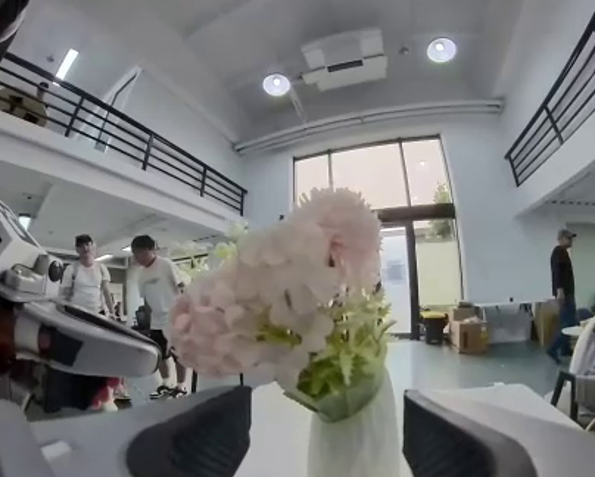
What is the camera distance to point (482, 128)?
386.7cm

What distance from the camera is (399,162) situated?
4826 millimetres

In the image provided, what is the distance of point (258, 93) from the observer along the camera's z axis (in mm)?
5339

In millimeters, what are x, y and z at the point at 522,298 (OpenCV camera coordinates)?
(4156, 919, 2858)

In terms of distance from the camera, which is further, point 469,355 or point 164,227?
point 164,227

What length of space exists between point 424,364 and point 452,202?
3342mm

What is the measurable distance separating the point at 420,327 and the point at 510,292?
190.3 cm

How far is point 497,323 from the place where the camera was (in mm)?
2817

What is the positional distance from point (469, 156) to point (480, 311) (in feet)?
10.516

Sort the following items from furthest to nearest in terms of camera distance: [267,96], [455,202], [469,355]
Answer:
1. [267,96]
2. [455,202]
3. [469,355]

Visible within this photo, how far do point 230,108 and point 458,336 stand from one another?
704.4 centimetres

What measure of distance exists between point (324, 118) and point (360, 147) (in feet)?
3.623

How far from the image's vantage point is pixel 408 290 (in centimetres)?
412.0

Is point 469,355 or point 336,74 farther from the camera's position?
point 336,74

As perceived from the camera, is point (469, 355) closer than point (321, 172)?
Yes

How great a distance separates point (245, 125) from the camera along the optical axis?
5993mm

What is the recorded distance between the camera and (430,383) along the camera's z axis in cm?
187.2

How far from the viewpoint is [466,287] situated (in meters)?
3.424

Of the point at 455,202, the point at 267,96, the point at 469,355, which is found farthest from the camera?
the point at 267,96

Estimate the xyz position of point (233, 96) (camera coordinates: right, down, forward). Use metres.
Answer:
(-1.659, -3.654, 5.398)

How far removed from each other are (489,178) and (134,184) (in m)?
6.450

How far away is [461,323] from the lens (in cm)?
276.0

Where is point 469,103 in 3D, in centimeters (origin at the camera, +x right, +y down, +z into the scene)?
(348.0, -305.1, 373.8)
